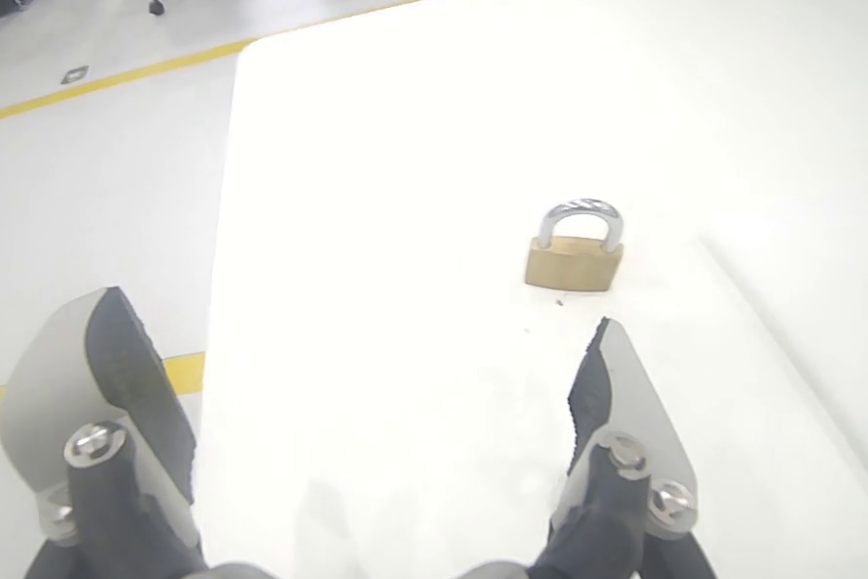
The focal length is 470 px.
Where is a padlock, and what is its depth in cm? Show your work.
Position in the image: (561, 262)
Edge pixels: (532, 239), (622, 250)
Size in pixels = √((622 - 532)² + (250 - 239)²) = 91 px
True size ≈ 4.3 cm
Distance = focal length · true size / size in pixels = 470 · 4.3 / 91 = 22.2 cm
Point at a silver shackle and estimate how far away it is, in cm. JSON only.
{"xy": [570, 208], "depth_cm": 21.0}
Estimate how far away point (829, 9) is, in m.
0.34
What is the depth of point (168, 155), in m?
1.59
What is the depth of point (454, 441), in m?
0.23
